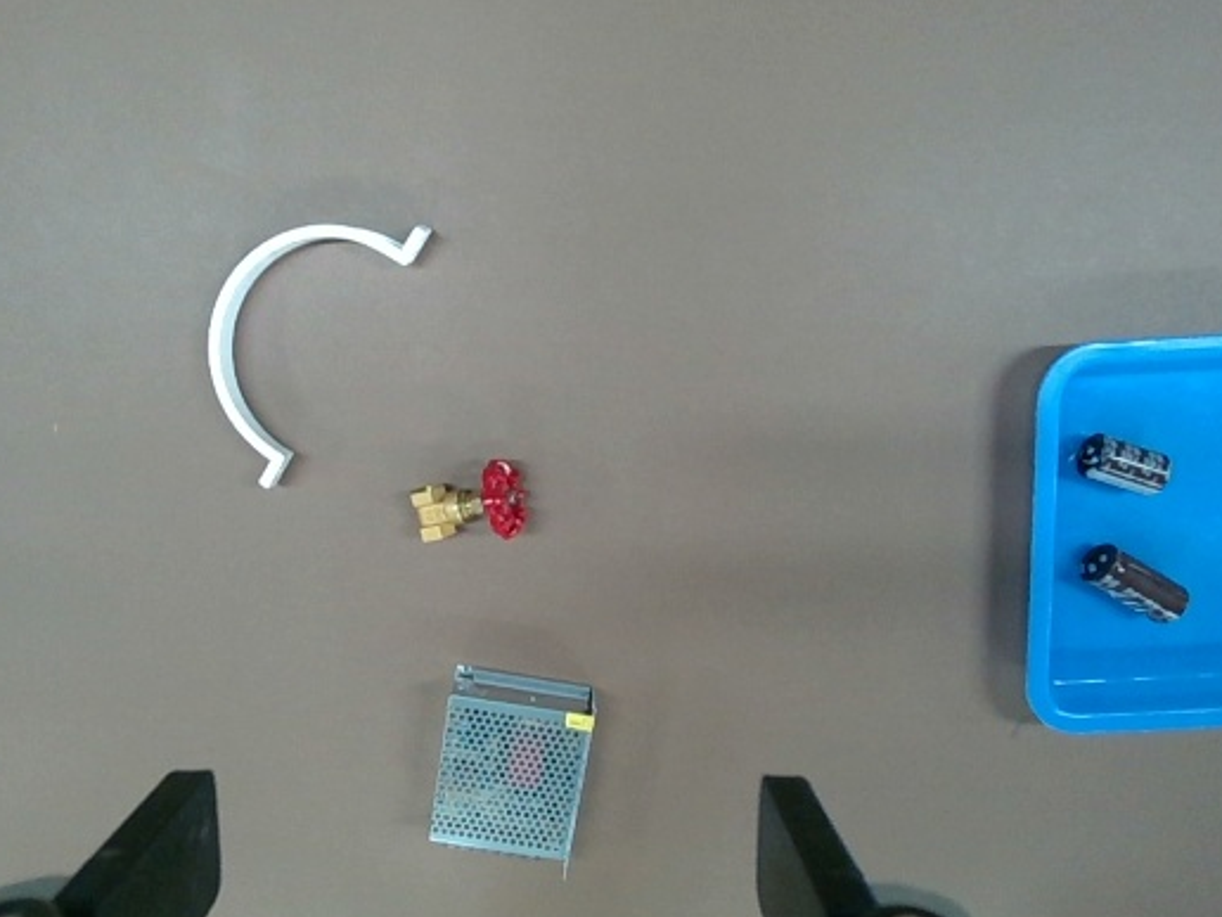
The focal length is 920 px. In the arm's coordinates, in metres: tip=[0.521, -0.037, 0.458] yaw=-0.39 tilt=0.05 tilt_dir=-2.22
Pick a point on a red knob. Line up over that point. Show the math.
Red knob: pixel (503, 494)
Going straight down, the gripper lands at: (538, 479)
Offset right in the image ≈ -0.021 m
Offset up in the image ≈ -0.003 m
Image right, in the arm's axes = (cos(yaw), sin(yaw)) = (cos(-0.39), sin(-0.39)) = (0.925, -0.380)
Image up, in the arm's axes = (-sin(yaw), cos(yaw)) = (0.380, 0.925)
Move = offset right · image right + offset up · image up = -0.021 · (0.925, -0.380) + (-0.003) · (0.380, 0.925) = (-0.021, 0.005) m
Target = tip + move = (0.521, -0.037) + (-0.021, 0.005) = (0.500, -0.032) m
Length of the move = √((-0.021)² + 0.005²) = 0.022 m
Lined up before the move (within 0.02 m)? 0.022 ≥ 0.02, so no
